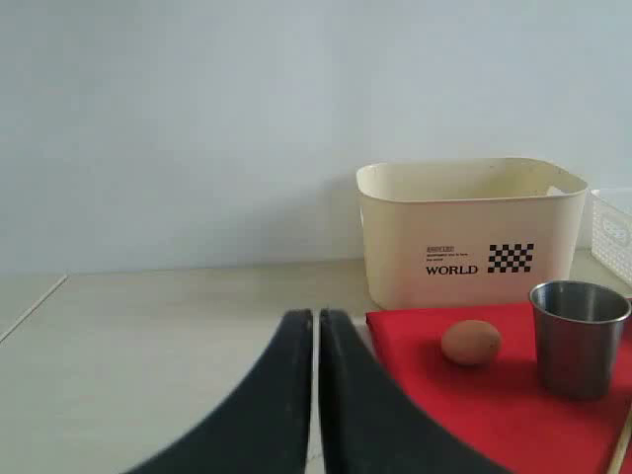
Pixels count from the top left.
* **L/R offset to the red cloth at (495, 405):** right 14.7 centimetres
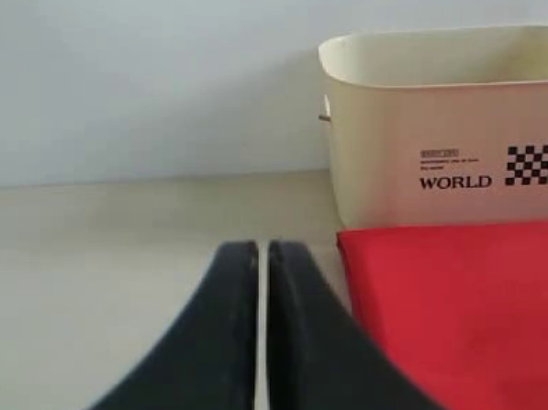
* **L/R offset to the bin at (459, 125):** right 15.2 centimetres
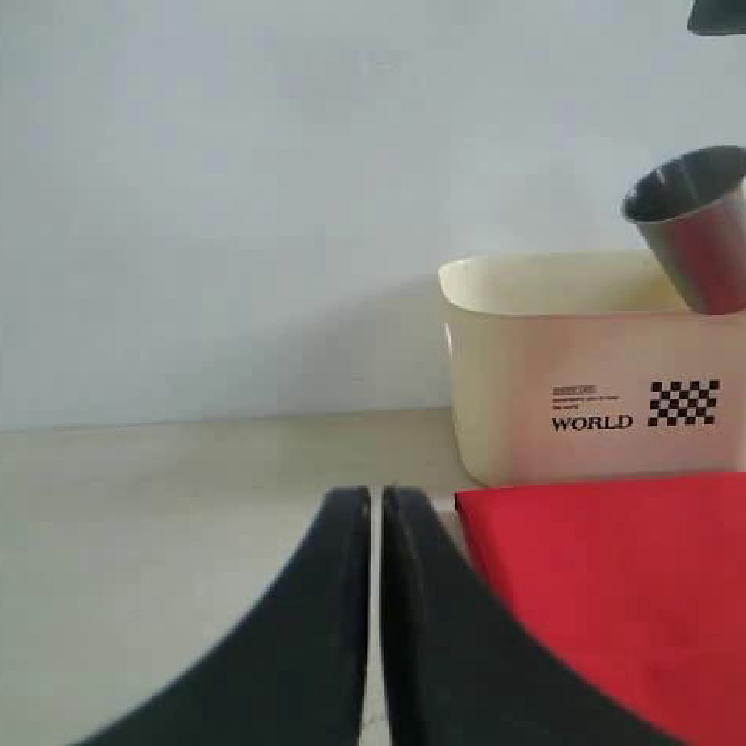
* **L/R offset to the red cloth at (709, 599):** right 18.4 centimetres
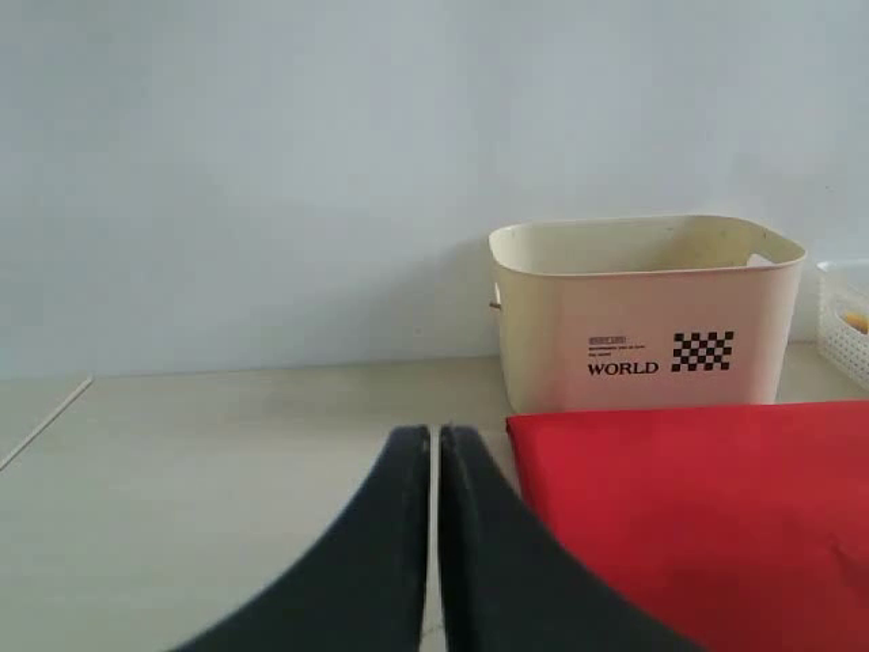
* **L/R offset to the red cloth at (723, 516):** right 18.5 centimetres
